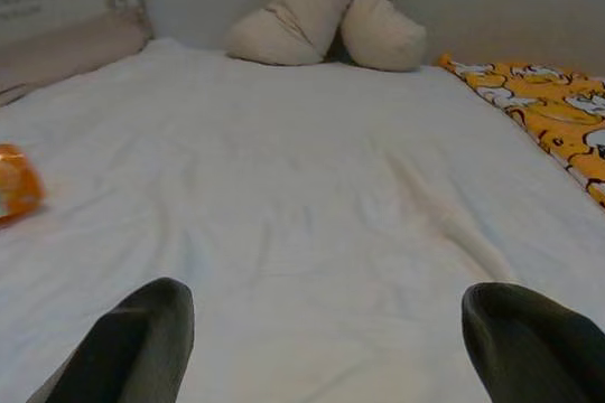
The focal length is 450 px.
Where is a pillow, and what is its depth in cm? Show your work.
Location: (382, 40)
Endpoints: (342, 31), (425, 31)
Apparent size = 425 - 342 = 83 px
Actual size ~ 18.9 cm
Depth = focal length * actual size / apparent size = 450 * 18.9 / 83 = 102.5 cm
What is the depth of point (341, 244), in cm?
38.7
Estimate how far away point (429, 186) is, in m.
0.503
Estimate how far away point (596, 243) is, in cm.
42.2
